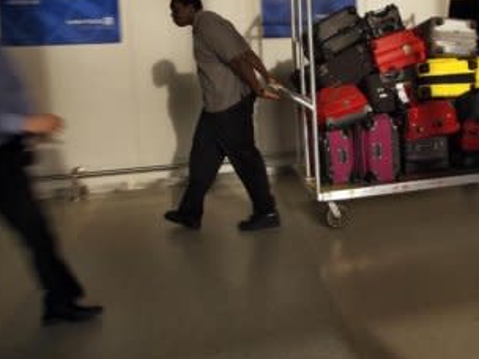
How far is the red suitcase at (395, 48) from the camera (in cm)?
356.2
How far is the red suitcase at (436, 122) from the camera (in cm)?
365.6
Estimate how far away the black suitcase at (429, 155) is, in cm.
371.1
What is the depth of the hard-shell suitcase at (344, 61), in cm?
355.1
